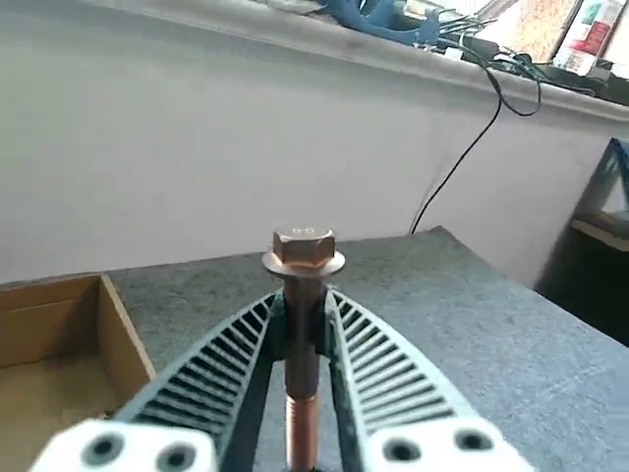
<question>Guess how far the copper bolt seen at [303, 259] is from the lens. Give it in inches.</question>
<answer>about 4.5 in</answer>
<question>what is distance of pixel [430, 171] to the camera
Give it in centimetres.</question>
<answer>about 62.7 cm</answer>
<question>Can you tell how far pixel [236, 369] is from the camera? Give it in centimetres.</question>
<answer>about 9.5 cm</answer>
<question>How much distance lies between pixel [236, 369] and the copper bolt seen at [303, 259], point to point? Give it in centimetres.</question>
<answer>about 3.3 cm</answer>
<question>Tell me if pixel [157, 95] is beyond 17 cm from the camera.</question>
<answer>yes</answer>
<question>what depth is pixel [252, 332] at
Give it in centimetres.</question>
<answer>about 10.8 cm</answer>
